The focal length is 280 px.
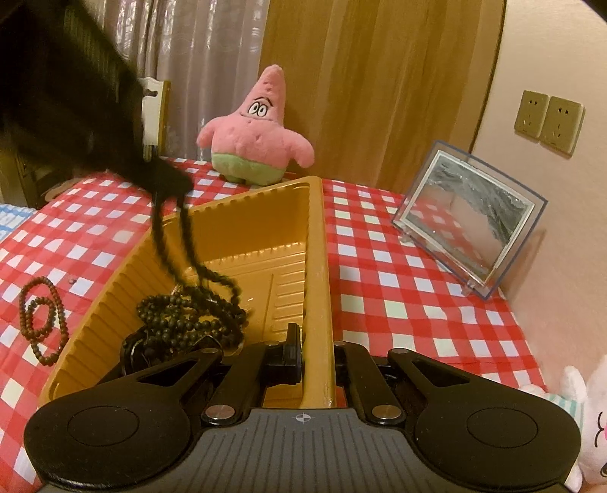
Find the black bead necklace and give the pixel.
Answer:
(190, 314)

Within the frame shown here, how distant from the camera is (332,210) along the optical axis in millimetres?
504

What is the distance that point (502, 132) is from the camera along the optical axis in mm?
413

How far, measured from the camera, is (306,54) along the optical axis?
459mm

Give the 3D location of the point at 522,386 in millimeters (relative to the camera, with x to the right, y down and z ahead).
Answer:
(260, 147, 235)

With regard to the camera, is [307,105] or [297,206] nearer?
[297,206]

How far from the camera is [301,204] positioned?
254 millimetres

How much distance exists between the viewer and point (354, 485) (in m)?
0.036

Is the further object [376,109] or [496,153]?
[376,109]

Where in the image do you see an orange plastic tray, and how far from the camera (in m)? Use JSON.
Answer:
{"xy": [318, 242], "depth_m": 0.159}

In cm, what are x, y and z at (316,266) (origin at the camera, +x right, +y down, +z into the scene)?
(0.7, 0.2, 14.1)

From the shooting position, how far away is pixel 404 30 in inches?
15.74

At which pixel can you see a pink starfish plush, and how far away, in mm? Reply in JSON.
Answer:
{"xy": [258, 141], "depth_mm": 465}

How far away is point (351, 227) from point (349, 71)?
0.330 m

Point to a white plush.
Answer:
[585, 416]

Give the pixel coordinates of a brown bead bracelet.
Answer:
[41,318]

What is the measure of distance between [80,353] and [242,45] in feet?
4.985

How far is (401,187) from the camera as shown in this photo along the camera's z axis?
2.025ft

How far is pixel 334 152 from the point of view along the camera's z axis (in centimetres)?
58.3

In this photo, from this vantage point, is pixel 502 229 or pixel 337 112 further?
pixel 337 112

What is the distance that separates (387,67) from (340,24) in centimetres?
13.2

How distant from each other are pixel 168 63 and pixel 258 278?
1548 mm

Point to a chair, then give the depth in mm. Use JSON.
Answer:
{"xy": [155, 113], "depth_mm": 1200}
